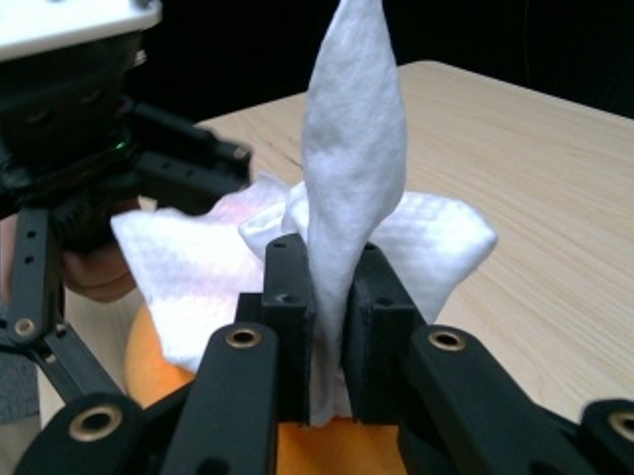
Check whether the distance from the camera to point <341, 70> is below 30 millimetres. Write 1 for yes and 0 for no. 0
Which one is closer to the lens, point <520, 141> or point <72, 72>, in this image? point <72, 72>
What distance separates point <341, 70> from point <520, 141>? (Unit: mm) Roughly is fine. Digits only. 447
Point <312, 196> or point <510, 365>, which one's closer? point <312, 196>
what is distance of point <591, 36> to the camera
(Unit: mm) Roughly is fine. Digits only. 1403
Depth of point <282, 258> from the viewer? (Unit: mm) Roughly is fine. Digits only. 89
